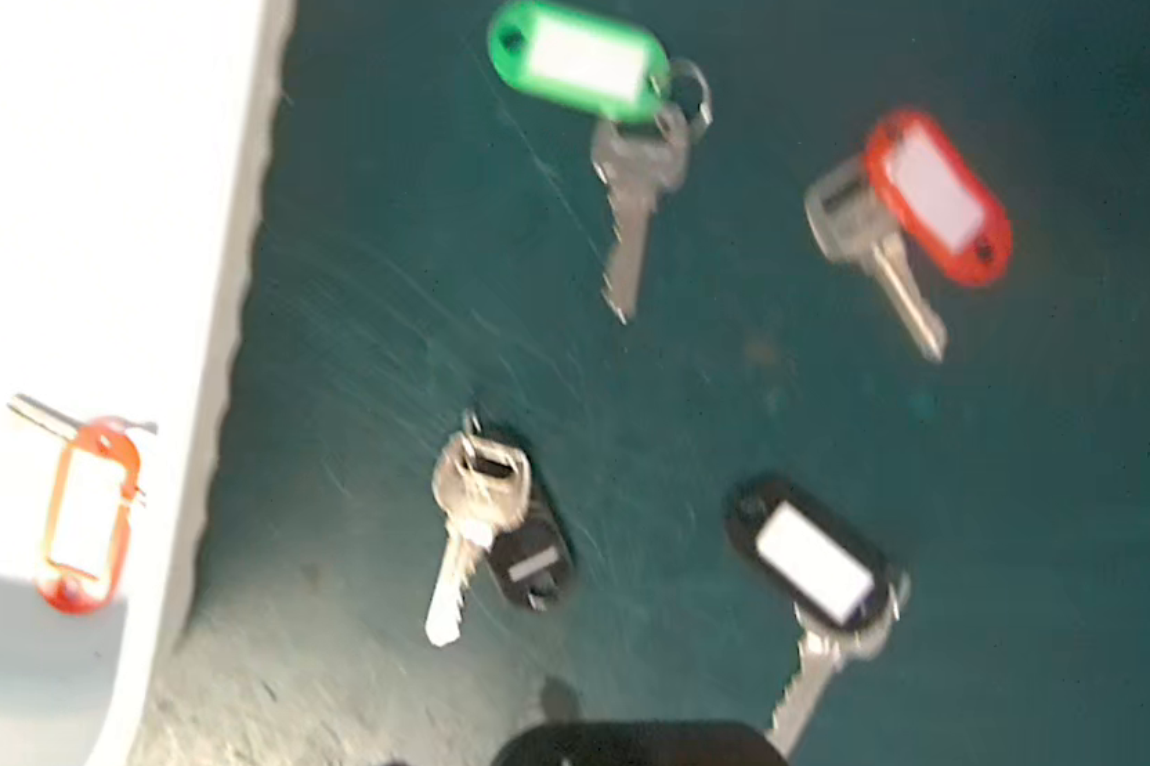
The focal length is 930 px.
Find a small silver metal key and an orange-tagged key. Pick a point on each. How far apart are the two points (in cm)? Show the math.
Small silver metal key: pixel (850, 220), depth ≈ 25.3 cm
Orange-tagged key: pixel (941, 203), depth ≈ 24.9 cm
Offset across the image ≈ 2.3 cm
Depth offset = 25.3 − 24.9 = 0.4 cm
Distance = √(offset across the image² + depth offset²) = √(2.3² + 0.4²) = 2.3 cm
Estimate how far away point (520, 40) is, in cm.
25.4
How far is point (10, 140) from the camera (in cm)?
25.3
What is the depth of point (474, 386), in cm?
25.5
